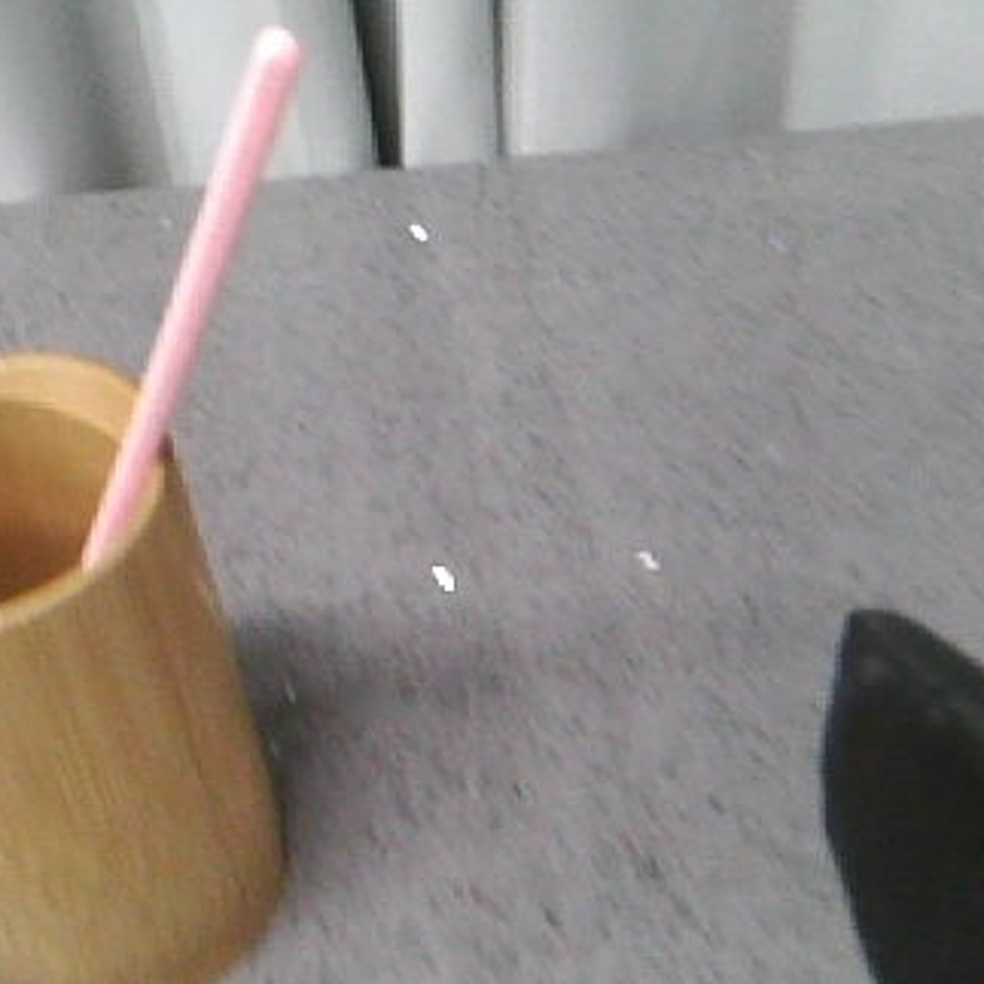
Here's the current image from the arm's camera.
Estimate the straight-line distance from the gripper tips to the bamboo cup. Report lengths in centimetres. Leave out the unit. 16.9
Is the pale pink chopstick leftward or rightward of the gripper? left
What is the remaining forward travel for the fingers to reach the pale pink chopstick, in centimetres? Leave out the unit. 15.8
